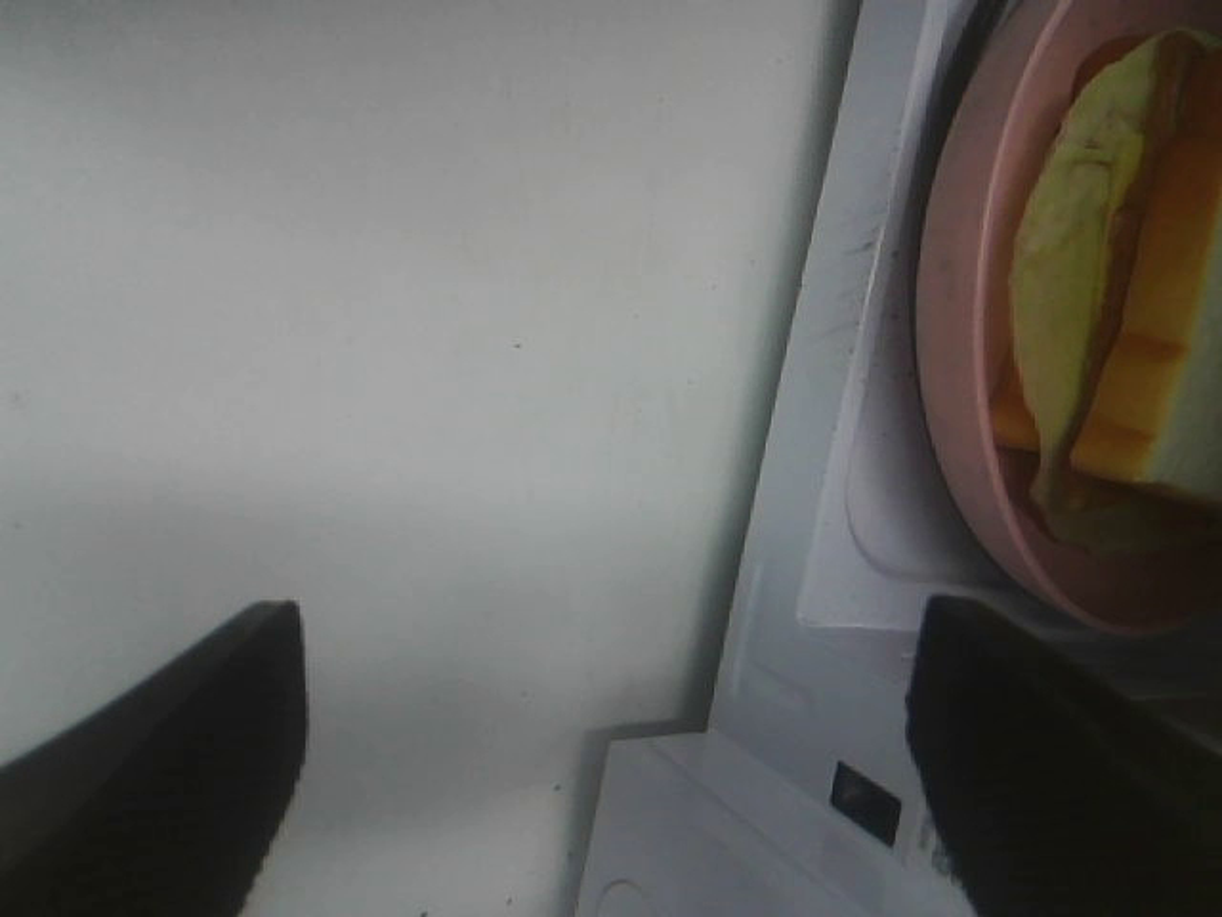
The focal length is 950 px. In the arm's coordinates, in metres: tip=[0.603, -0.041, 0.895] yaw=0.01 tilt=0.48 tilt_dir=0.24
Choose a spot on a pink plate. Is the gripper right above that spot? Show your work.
Pink plate: pixel (1016, 100)
Where the gripper would land: (339, 412)
Gap right in the image ≈ 0.142 m
Gap up in the image ≈ 0.078 m
Image right, in the arm's axes = (cos(yaw), sin(yaw)) = (cos(0.01), sin(0.01)) = (1.000, 0.010)
Image up, in the arm's axes = (-sin(yaw), cos(yaw)) = (-0.010, 1.000)
Move = gap right × image right + gap up × image up = 0.142 × (1.000, 0.010) + 0.078 × (-0.010, 1.000) = (0.141, 0.079) m
Target = tip + move = (0.603, -0.041) + (0.141, 0.079) = (0.744, 0.038) m
Distance to move = √(0.141² + 0.079²) = 0.162 m
Lined up (within 0.02 m)? 0.162 ≥ 0.02, so no
